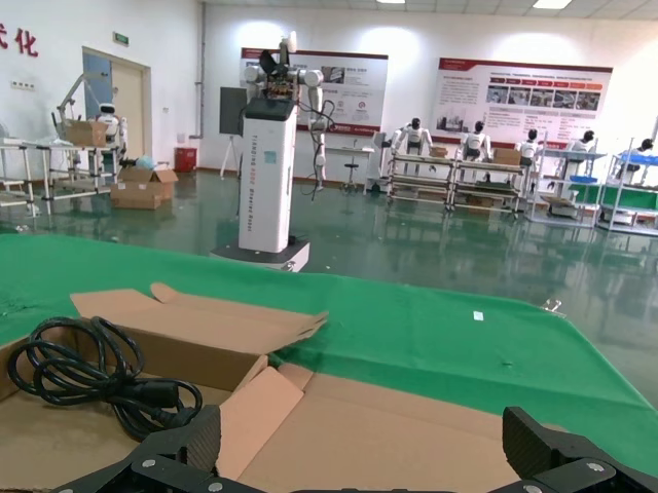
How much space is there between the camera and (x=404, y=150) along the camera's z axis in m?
6.177

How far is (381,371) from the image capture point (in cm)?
51.0

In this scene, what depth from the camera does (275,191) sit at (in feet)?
8.325

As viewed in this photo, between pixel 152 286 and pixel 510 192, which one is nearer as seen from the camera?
pixel 152 286

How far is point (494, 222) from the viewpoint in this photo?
536.9 cm

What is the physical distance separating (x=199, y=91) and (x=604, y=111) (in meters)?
6.385

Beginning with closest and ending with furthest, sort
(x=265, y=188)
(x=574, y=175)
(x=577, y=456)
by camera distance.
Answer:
(x=577, y=456) < (x=265, y=188) < (x=574, y=175)

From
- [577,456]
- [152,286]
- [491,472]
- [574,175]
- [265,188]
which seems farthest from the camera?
[574,175]

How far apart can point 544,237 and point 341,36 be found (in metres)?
4.218

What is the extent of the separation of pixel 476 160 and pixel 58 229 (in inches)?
206.25

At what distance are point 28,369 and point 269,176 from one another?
216.7cm

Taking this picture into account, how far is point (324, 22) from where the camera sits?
6.231m

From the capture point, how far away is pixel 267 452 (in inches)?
13.36

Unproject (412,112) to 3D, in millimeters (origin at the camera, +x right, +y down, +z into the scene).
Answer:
(1284, -2151, 6327)

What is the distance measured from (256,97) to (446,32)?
468.4 centimetres

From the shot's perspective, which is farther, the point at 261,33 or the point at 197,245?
the point at 261,33

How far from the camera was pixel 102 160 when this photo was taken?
5028mm

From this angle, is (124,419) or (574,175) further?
(574,175)

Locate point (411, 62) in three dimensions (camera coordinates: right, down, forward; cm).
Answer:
(124.1, -288.2, 617.3)

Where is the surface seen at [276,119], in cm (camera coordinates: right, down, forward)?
(-32.9, -77.2, 240.0)

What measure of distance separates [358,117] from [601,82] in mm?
3563

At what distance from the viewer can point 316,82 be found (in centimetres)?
256.3

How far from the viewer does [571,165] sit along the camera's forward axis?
5.655 metres
